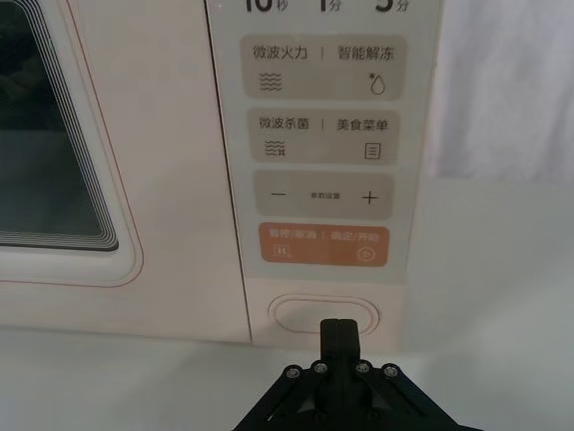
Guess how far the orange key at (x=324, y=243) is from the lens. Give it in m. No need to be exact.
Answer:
0.18
